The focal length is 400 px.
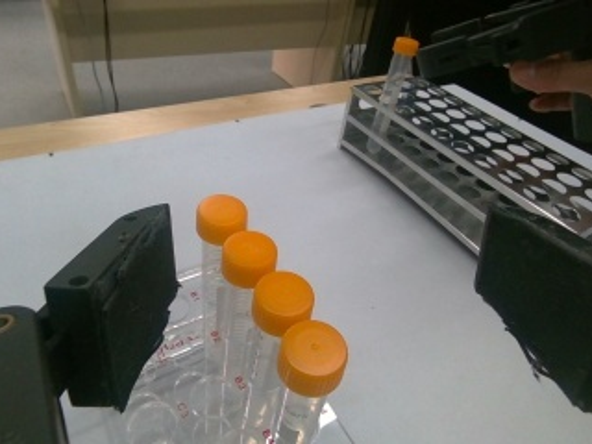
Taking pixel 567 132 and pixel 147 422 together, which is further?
pixel 567 132

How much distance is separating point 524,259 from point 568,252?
0.037ft

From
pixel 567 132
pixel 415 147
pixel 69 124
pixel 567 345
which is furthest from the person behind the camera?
pixel 567 132

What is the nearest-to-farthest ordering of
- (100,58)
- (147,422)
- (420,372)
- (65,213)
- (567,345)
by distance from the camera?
(567,345) → (147,422) → (420,372) → (65,213) → (100,58)

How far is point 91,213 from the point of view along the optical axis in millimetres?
321

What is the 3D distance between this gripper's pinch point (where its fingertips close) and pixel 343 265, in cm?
20.9

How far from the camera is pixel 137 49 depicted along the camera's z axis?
142.1 cm

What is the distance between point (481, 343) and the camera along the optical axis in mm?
280

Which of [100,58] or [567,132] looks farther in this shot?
[100,58]

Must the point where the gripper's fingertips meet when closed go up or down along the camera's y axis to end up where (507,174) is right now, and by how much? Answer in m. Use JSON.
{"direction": "up", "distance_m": 0.043}

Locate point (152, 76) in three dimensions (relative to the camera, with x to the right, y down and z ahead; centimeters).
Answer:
(-77.7, -78.7, 213.5)

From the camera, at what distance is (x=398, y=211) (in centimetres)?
38.0

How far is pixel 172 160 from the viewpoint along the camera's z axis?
395 millimetres

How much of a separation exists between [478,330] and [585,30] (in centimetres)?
20.6

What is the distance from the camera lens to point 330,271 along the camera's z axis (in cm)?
31.1

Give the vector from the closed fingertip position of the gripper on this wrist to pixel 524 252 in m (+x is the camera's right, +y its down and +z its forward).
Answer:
(0.042, 0.000, -0.026)

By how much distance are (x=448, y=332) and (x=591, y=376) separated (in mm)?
225

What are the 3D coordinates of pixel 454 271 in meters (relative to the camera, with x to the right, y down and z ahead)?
(0.129, 0.040, 0.330)

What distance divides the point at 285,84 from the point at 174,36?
0.90m

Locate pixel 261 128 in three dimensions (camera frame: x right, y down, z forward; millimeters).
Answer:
(-40, -109, 466)

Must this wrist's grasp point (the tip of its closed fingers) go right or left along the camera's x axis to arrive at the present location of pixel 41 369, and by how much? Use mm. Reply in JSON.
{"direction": "left", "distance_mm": 40}

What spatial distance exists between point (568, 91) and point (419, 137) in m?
0.13

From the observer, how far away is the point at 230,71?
2.34 m

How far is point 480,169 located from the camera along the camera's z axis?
31.4cm

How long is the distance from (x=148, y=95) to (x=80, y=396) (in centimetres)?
212.4

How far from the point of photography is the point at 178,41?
58.22 inches

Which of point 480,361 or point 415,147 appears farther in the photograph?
point 415,147
